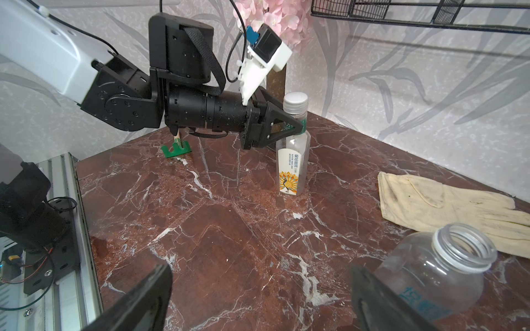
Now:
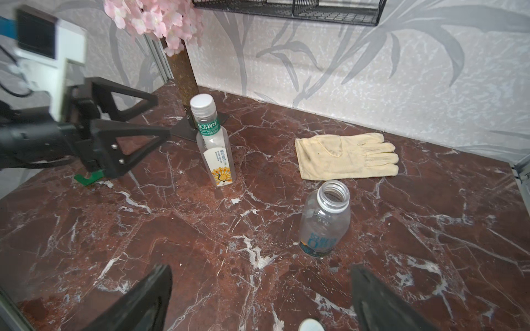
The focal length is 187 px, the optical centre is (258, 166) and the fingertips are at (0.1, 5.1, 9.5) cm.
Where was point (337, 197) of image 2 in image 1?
[469, 250]
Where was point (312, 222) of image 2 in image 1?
[412, 272]
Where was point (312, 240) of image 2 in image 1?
[403, 298]
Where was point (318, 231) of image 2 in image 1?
[419, 289]
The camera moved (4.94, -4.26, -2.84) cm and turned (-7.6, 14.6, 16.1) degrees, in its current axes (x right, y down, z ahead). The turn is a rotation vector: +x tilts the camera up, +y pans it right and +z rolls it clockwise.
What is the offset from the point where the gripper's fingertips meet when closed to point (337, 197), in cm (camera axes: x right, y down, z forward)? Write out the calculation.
Same point in image 1: (469, 250)
Lens distortion: small
With the camera's turn undone = (469, 250) rotated by (7.6, -14.6, -16.1) degrees = (388, 167)
Disparity in x = 388 − 337 = 51 px
Pixels from centre = 388 − 258 = 130 px
Depth = (focal length × move right − pixels from centre × move ahead) / disparity = (187 × 4.94 − 130 × (-2.84)) / 51 = (923.78 − (-369.2)) / 51 = 1292.98 / 51 = 25.4 cm
Right of the camera ≈ 10.7 cm
Down from the camera ≈ 3.9 cm
Offset = (right, down, depth) − fingertips = (10.7, 3.9, 25.4) − (0.1, 5.1, 9.5) = (10.6, -1.2, 15.9) cm
Is that point where the fingertips would close? no
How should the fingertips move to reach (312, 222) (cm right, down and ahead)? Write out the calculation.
Same point in image 1: (412, 272)
Lens distortion: small
With the camera's turn undone = (412, 272) rotated by (7.6, -14.6, -16.1) degrees = (355, 197)
Disparity in x = 355 − 312 = 43 px
Pixels from centre = 355 − 258 = 97 px
Depth = (focal length × move right − pixels from centre × move ahead) / disparity = (187 × 4.94 − 97 × (-2.84)) / 43 = (923.78 − (-275.48)) / 43 = 1199.26 / 43 = 27.9 cm
Right of the camera ≈ 8.0 cm
Down from the camera ≈ 7.7 cm
Offset = (right, down, depth) − fingertips = (8.0, 7.7, 27.9) − (0.1, 5.1, 9.5) = (7.9, 2.6, 18.4) cm
Is that point where the fingertips would close? no
